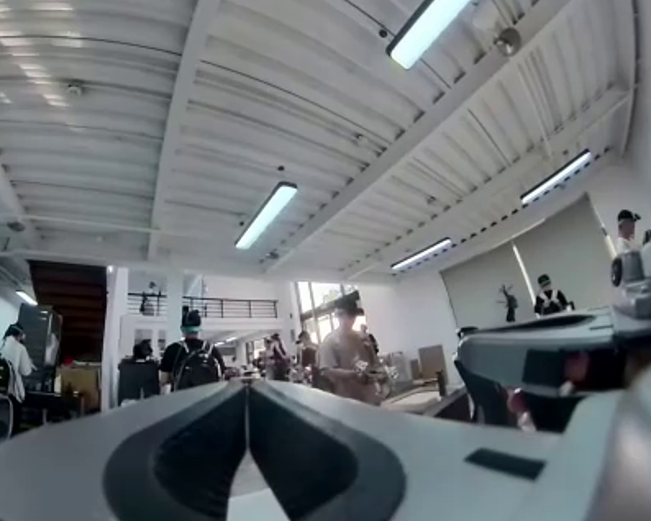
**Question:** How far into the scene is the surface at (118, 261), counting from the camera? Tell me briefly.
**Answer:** Approximately 2.51m.

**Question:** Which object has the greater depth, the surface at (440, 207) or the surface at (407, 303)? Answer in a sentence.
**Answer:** It would be the surface at (407, 303).

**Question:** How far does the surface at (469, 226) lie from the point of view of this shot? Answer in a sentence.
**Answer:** It's about 4.57m away.

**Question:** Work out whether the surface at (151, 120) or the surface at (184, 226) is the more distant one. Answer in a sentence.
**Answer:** The surface at (184, 226) sits farther back.

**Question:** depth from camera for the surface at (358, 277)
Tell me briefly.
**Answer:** Roughly 5.48m from the viewpoint.

